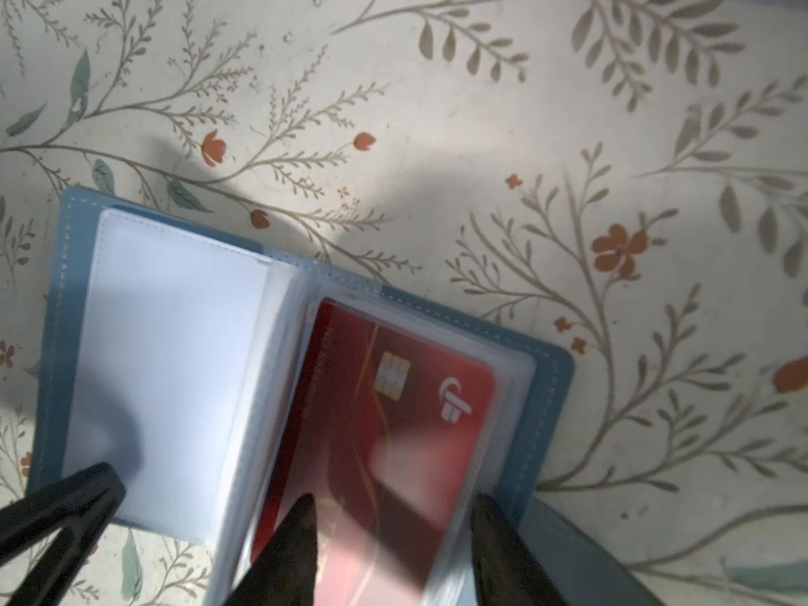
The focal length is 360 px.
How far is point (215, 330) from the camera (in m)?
0.113
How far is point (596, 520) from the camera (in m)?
0.099
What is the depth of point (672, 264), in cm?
9.2
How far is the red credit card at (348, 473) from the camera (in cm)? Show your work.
Physical size ≈ 5.5 cm
Edges: (279, 451), (455, 507)
Apparent size = √((455 - 279)² + (507 - 451)²) = 185 px
Depth = focal length × physical size / apparent size = 360 × 5.5 / 185 = 10.7 cm
